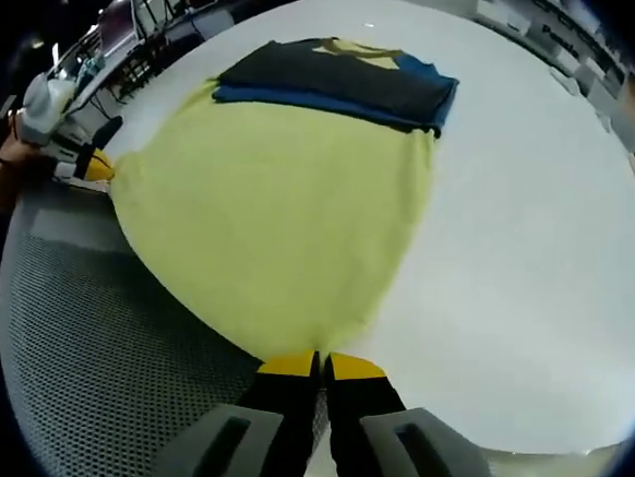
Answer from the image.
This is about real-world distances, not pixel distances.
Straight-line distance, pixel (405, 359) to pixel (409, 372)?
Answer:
My estimate is 1.0 cm.
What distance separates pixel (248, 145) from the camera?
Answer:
Close to 20.1 cm.
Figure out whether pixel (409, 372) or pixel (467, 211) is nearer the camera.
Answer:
Pretty sure it's pixel (409, 372).
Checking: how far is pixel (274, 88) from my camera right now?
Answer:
About 24.3 cm from the camera.
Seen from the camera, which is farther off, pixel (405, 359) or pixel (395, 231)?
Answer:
Pixel (395, 231) is more distant.
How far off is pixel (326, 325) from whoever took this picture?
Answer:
Its depth is about 12.6 cm.
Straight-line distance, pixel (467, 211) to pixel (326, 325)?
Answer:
Somewhere around 14.3 cm.
